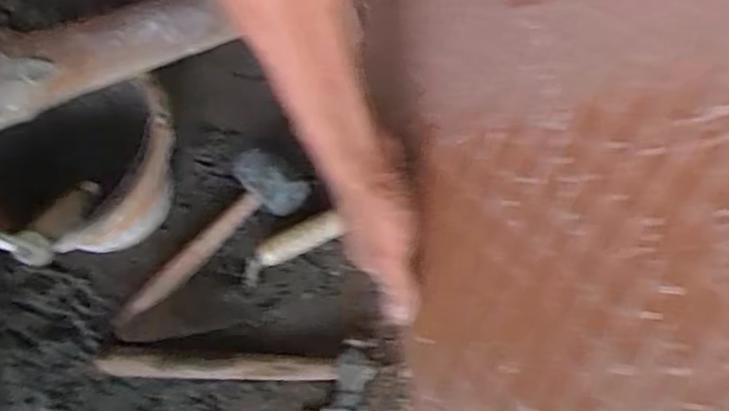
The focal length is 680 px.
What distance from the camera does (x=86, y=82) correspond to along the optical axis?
1.776 ft

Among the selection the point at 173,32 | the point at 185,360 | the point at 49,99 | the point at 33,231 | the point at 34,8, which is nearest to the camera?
the point at 49,99

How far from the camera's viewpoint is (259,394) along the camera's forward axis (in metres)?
0.83

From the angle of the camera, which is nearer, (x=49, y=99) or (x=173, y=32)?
(x=49, y=99)

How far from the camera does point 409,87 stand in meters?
0.48

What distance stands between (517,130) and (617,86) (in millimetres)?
67

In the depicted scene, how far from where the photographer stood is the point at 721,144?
1.030 ft

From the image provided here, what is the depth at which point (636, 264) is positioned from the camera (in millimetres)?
346

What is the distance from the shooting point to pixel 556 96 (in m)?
0.39

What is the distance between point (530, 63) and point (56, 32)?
348mm

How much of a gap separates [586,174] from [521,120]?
5.6 cm

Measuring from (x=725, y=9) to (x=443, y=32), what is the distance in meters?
0.18

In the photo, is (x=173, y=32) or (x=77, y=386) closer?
(x=173, y=32)

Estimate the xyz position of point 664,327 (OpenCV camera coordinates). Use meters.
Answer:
(0.152, 0.062, 0.333)

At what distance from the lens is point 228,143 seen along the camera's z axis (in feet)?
3.15

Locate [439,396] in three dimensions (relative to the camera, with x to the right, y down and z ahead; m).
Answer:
(0.050, 0.125, 0.440)

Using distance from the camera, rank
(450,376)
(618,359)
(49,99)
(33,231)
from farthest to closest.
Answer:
(33,231), (49,99), (450,376), (618,359)

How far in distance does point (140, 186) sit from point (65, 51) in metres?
0.24

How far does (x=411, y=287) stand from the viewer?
0.44 m

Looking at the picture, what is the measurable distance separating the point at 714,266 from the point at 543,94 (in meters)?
0.14

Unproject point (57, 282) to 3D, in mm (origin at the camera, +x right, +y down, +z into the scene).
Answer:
(-388, 98, 885)

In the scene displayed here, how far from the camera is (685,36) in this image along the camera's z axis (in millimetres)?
328

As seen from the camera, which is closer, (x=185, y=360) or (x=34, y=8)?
(x=185, y=360)
